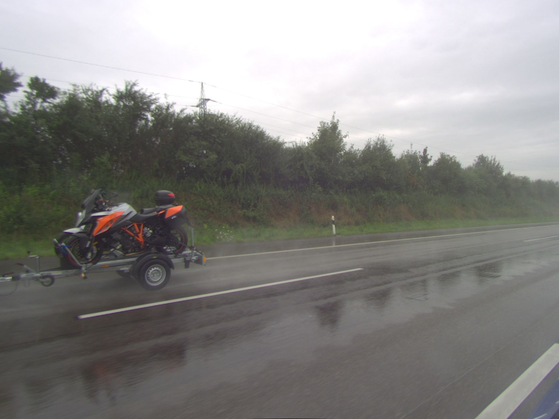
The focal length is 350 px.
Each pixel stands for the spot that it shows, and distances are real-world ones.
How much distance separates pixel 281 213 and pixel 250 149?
190 inches

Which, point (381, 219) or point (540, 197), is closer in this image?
point (381, 219)

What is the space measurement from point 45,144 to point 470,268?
697 inches

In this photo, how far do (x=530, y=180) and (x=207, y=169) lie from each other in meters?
58.6

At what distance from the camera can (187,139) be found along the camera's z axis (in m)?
21.1

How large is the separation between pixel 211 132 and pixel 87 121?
7.01m

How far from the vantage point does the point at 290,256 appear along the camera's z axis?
8.85m

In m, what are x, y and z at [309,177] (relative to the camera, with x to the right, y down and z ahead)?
(2.33, -2.43, 27.14)

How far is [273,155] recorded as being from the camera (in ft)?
83.5

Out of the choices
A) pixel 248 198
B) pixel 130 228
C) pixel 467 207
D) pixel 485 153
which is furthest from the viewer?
pixel 485 153

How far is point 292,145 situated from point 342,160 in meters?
6.23

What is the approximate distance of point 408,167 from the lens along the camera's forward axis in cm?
3471

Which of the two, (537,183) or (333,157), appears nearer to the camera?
(333,157)

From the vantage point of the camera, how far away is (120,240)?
618 centimetres

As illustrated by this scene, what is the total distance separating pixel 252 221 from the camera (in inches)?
784

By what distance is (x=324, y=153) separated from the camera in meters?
28.7

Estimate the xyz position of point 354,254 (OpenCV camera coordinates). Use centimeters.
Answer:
(218, 124, 996)

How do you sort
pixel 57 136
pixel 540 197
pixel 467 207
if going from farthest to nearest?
pixel 540 197 > pixel 467 207 > pixel 57 136

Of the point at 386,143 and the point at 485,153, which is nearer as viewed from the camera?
the point at 386,143

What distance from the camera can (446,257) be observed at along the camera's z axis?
9958 mm

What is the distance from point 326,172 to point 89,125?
17.1 meters

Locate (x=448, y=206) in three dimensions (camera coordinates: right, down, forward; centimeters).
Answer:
(1691, -24, 3417)

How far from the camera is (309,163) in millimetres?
26286
